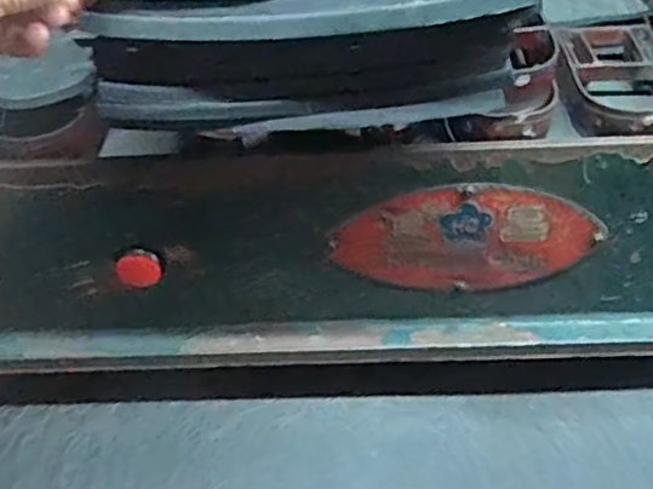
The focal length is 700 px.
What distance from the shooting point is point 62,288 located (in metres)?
0.660

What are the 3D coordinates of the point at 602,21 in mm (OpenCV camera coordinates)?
(263, -213, 654)

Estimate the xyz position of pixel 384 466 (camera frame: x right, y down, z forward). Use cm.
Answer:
(5.6, 21.3, 68.1)

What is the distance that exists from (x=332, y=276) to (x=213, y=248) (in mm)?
110

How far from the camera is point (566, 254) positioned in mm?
621

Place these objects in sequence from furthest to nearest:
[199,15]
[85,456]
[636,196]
[85,456] → [636,196] → [199,15]

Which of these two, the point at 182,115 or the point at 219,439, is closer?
the point at 182,115

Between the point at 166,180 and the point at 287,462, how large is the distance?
0.300m

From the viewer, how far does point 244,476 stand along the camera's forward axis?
694 mm

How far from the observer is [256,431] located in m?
0.726

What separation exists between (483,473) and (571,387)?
15.1 centimetres

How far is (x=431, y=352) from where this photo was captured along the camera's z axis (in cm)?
68.5

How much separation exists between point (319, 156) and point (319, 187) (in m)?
0.028

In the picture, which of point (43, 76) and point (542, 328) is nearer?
point (43, 76)

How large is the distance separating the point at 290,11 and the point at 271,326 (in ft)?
1.134

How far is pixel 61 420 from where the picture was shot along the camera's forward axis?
0.748m

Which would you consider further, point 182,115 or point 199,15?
point 182,115

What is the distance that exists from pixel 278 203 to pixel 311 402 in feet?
0.802

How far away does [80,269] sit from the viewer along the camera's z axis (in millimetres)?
654

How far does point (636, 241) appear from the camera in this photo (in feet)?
2.008

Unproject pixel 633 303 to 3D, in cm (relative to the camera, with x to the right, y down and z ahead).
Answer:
(29.0, 5.6, 65.9)

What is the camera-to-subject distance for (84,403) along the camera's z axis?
764mm

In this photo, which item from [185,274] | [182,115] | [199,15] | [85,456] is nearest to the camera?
[199,15]
